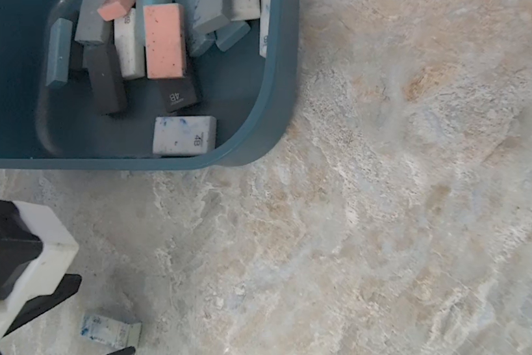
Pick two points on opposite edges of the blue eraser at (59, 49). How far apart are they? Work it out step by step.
True span ≈ 4.8 cm
Opposite edges: (57, 87), (62, 18)
Apparent span = √((62 − 57)² + (87 − 18)²) = 69 px
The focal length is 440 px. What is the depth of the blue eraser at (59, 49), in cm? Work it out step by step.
Depth = focal length × true span ÷ apparent span = 440 × 4.8 ÷ 69 = 30.6 cm
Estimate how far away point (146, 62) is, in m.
0.29
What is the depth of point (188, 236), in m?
0.30
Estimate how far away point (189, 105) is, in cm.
30.0
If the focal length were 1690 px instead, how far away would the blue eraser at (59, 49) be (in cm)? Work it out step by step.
Depth = focal length × true span ÷ apparent span = 1690 × 4.8 ÷ 69 = 117.6 cm
